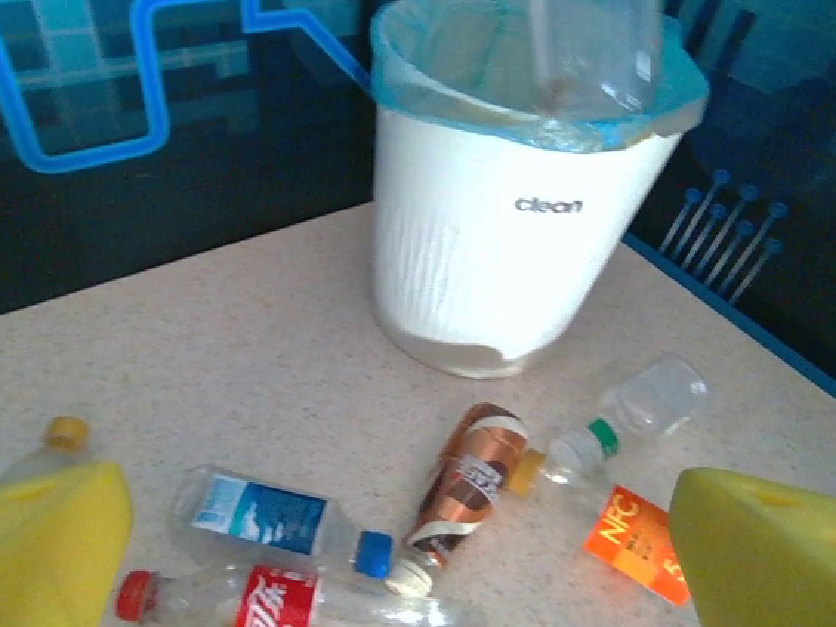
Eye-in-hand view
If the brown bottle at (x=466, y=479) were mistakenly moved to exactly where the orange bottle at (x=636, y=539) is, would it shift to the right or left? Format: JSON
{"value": "right"}
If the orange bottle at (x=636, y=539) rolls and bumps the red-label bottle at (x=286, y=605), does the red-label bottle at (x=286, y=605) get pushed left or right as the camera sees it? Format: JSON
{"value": "left"}
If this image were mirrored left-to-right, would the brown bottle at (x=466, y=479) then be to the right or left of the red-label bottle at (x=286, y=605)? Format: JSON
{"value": "left"}
